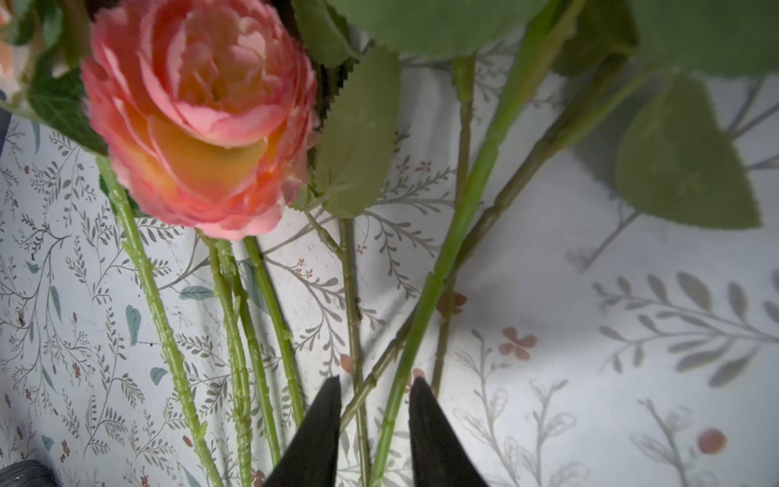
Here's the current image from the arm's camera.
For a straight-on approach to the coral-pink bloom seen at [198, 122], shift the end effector 4.8 centimetres left and 8.1 centimetres up.
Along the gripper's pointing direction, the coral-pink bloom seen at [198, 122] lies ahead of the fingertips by 1.4 centimetres.
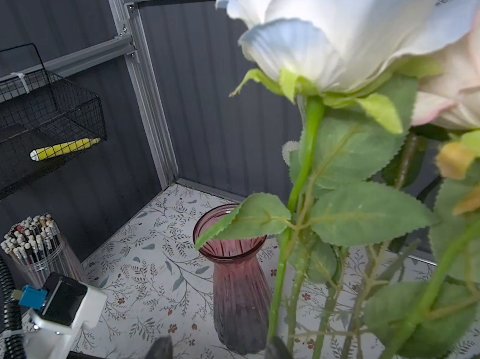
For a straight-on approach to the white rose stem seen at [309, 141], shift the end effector 4.3 centimetres right and 3.7 centimetres up.
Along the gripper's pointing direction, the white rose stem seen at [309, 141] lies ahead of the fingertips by 8.2 centimetres.
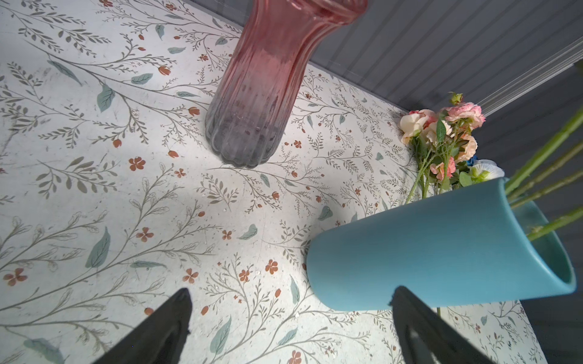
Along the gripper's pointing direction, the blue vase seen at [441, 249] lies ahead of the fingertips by 4.4 centimetres.
